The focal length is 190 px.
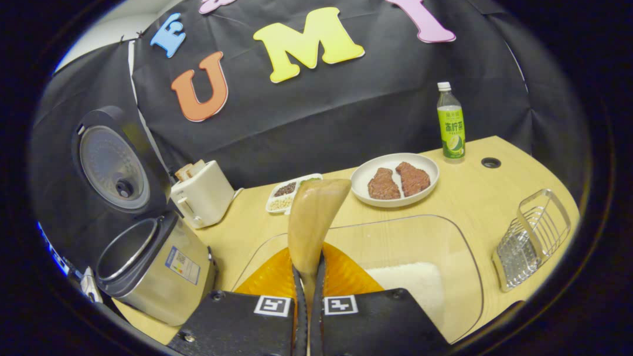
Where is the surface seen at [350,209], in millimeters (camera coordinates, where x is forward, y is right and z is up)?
(377, 71, -74)

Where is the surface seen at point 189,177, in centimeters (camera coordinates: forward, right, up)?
(45.7, -36.8, -0.2)

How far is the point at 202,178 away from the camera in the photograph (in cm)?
46.0

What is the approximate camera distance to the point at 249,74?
566mm

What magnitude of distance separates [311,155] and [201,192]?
40.6cm

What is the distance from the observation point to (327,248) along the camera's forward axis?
0.123 meters

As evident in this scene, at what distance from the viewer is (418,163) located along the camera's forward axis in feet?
1.355

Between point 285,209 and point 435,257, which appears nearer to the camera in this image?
point 435,257

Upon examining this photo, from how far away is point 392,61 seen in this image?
0.472m

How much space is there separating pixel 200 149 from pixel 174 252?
67.0 cm

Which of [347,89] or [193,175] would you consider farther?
[347,89]

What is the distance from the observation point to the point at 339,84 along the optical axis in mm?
554

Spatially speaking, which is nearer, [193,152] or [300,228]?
[300,228]

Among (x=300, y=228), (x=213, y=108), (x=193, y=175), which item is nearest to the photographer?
(x=300, y=228)

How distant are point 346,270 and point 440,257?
7.92 inches

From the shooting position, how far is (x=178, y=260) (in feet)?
0.562

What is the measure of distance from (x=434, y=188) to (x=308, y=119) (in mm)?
472

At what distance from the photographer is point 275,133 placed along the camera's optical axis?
2.157 ft

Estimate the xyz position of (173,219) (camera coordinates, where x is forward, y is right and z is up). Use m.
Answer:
(0.214, -0.213, -0.073)

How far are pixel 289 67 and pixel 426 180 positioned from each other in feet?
1.917

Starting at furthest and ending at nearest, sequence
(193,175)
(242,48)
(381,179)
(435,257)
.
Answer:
(242,48) → (193,175) → (381,179) → (435,257)

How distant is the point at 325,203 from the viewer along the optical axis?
8.9 cm

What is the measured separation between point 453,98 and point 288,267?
474mm
